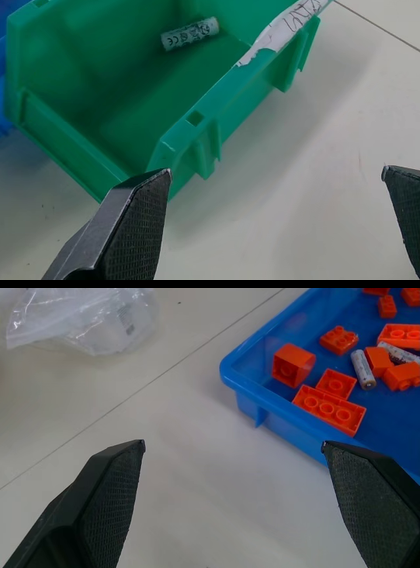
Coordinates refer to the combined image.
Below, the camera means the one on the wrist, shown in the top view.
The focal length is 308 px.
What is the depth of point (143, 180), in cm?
8.6
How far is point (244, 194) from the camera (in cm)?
20.6
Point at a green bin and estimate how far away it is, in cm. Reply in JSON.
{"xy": [180, 127], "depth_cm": 15.4}
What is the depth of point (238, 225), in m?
0.197
